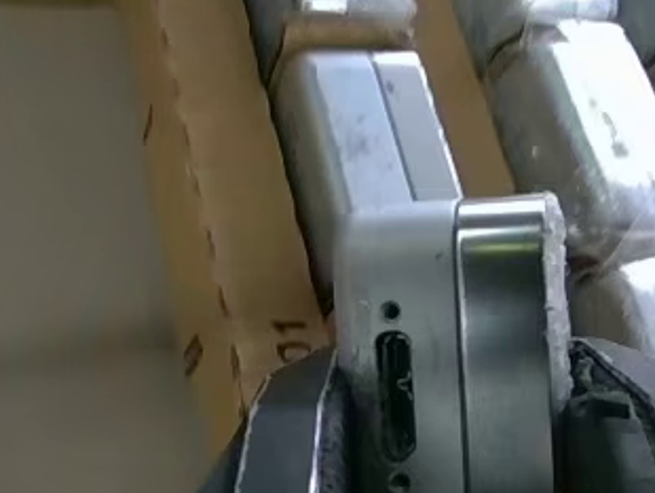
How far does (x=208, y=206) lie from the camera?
13.6 cm

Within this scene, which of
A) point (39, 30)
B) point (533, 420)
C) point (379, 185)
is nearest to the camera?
point (533, 420)

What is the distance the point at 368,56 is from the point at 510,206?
0.226 ft

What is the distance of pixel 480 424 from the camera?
3.26 inches

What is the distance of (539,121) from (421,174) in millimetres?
29

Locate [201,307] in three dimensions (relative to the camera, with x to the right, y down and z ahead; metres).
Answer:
(-0.021, 0.011, 0.143)

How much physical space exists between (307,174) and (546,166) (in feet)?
0.14

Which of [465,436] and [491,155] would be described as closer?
[465,436]

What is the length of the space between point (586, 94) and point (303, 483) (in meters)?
0.11

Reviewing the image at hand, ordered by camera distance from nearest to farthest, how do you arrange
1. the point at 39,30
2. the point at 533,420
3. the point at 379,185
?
the point at 533,420
the point at 379,185
the point at 39,30

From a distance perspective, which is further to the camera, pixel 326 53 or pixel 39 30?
pixel 39 30

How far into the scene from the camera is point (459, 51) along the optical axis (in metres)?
0.17

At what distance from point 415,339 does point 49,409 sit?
9.0 centimetres

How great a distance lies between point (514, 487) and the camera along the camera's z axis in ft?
0.27

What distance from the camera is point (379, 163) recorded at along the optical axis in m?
0.14

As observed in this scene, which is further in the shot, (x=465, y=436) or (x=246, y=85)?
(x=246, y=85)

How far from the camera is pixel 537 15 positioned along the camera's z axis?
6.29 inches

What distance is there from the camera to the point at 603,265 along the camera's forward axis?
0.14 m

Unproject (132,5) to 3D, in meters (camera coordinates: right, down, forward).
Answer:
(-0.039, -0.048, 0.173)

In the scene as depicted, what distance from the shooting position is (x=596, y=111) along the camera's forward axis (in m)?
0.15

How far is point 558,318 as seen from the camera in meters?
0.08

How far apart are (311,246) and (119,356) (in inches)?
1.78

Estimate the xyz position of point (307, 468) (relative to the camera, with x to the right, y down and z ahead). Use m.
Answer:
(-0.002, 0.019, 0.070)
